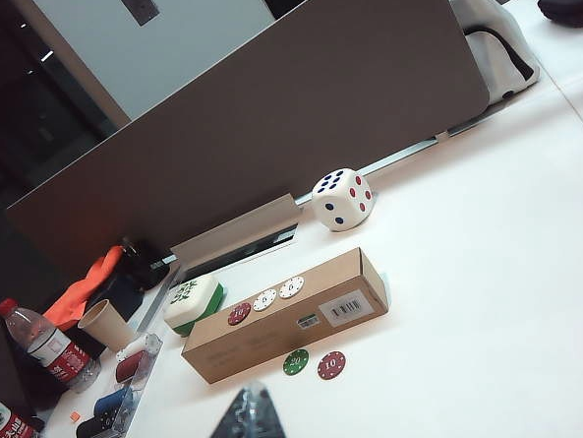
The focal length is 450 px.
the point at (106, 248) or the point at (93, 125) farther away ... The point at (93, 125)
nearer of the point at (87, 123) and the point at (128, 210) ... The point at (128, 210)
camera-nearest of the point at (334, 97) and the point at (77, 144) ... The point at (334, 97)
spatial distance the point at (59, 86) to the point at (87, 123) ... 0.3 metres
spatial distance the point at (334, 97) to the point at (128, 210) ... 0.6 metres
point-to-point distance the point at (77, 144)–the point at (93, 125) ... 0.2 metres
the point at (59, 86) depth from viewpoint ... 3.1 metres
